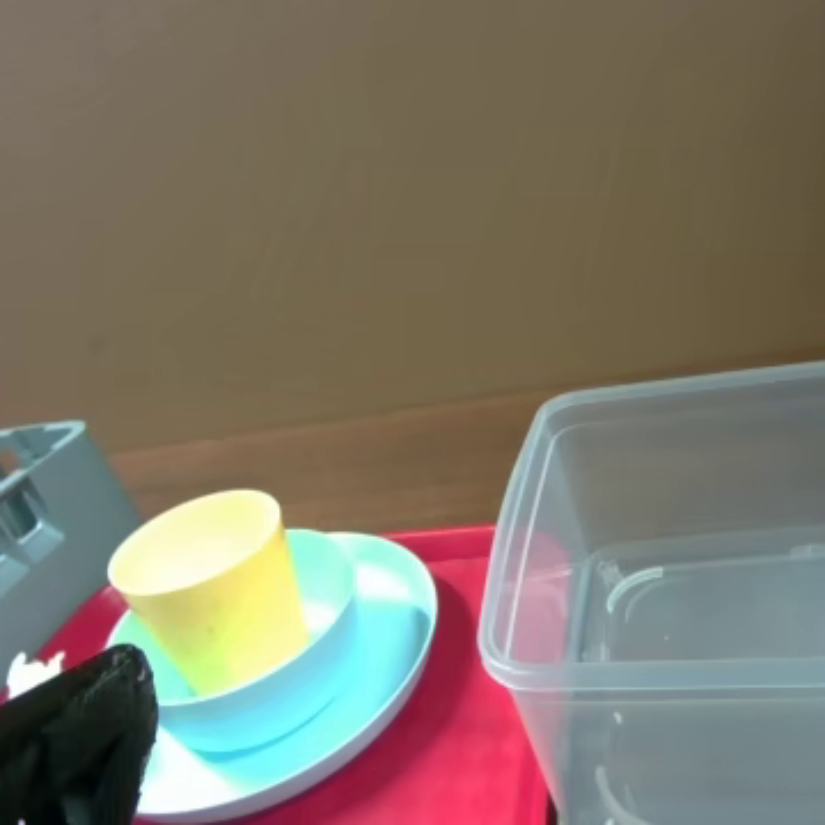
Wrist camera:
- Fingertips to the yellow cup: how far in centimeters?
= 24.0
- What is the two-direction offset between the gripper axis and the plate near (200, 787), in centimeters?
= left by 12.9 / down by 19.7
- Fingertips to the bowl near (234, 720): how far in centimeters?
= 25.3
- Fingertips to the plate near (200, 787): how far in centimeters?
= 27.4
